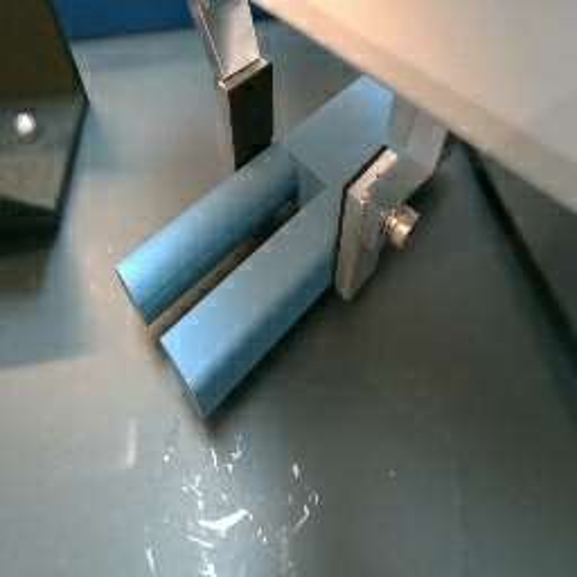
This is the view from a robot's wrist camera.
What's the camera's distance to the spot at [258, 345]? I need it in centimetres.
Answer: 12.2cm or so.
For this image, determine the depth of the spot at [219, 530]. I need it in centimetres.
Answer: Close to 10.9cm.
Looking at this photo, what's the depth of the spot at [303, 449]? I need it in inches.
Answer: Looks like 4.7in.
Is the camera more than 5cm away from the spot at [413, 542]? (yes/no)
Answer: Yes.
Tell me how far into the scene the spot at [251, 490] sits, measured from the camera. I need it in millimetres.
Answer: Maybe 114mm.
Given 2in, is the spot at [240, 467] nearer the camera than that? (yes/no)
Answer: No.
